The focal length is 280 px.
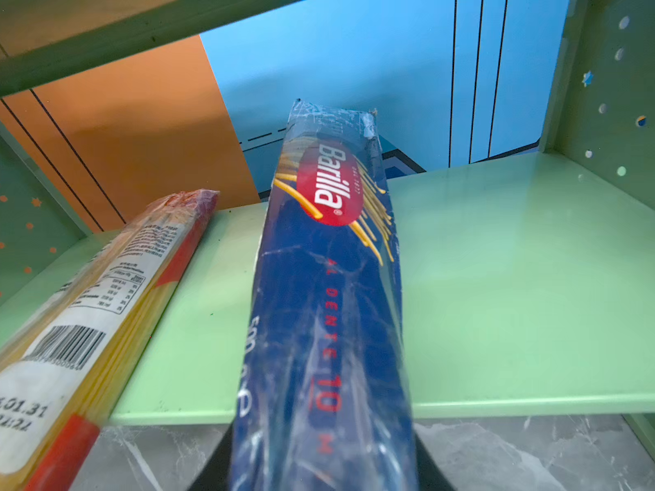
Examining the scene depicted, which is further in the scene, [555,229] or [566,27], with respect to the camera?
[566,27]

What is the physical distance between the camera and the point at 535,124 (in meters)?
0.474

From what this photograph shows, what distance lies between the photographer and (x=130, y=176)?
37.7 cm

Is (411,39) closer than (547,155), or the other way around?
(547,155)

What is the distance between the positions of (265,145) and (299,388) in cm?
38.0

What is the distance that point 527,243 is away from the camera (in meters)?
0.169

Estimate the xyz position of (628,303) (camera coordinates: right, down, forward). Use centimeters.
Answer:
(13.6, 2.5, 12.9)

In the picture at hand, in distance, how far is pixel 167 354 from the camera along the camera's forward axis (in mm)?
162

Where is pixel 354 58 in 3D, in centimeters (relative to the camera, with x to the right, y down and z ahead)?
(3.5, -23.3, 36.4)

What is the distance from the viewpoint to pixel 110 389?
140mm

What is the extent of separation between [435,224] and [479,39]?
0.342 m

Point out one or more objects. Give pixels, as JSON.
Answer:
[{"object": "Barilla pack", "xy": [328, 276]}]

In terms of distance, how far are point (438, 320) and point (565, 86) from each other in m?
0.210

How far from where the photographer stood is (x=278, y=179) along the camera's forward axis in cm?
12.8

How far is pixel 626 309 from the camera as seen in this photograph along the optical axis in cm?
12.7

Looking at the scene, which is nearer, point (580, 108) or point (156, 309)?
point (156, 309)

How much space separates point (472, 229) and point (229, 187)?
34.3 cm

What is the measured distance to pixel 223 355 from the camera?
6.05 inches
